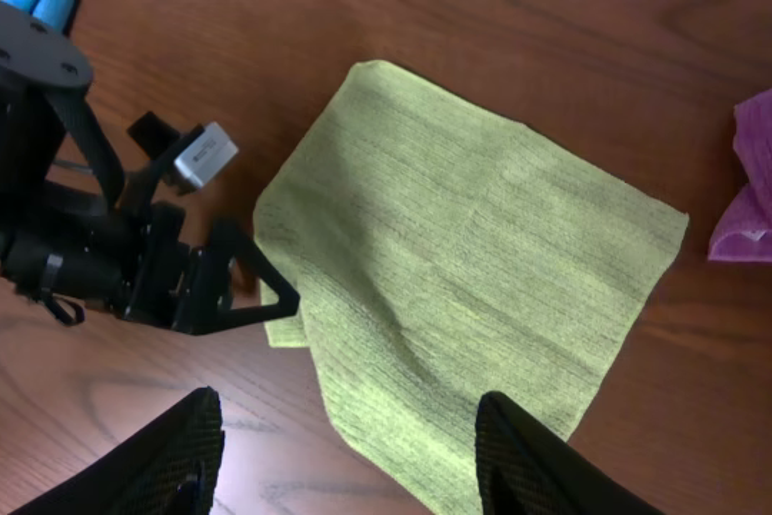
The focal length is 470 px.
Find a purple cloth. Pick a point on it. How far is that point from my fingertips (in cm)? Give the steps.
Where the fingertips would meet: at (345, 425), depth: about 9.5 cm
Purple cloth: at (761, 229), depth: about 32.9 cm
Ahead = object depth - fingertip depth = 32.9 - 9.5 = 23.4 cm
Right of the fingertips: about 29.8 cm
Down from the fingertips: about -5.3 cm
Straight-line distance = sqrt(ahead^2 + right^2 + down^2) = sqrt(23.4^2 + 29.8^2 + (-5.3)^2) = 38.3 cm
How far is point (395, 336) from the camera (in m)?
0.367
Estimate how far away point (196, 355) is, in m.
0.392
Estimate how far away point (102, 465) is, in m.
0.068
